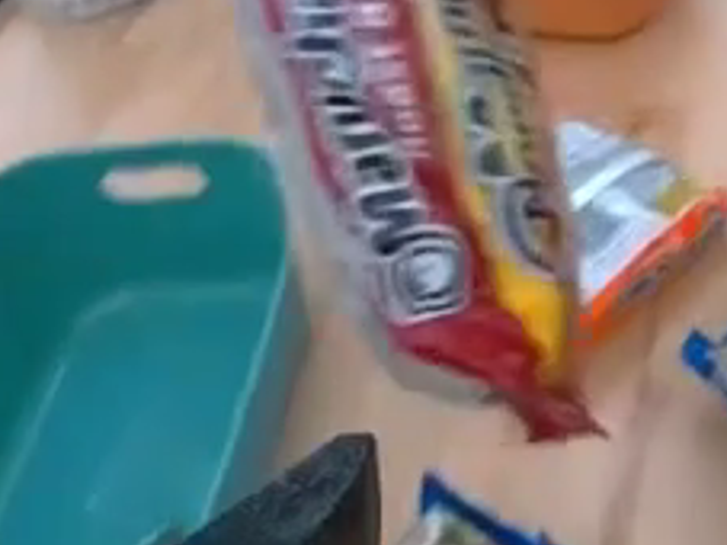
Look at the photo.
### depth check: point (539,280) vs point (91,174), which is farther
Point (91,174).

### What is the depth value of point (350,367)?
0.45 m.

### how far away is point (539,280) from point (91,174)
0.33 m.

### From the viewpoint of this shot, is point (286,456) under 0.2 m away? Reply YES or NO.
NO.

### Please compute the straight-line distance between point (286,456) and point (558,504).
0.11 m.

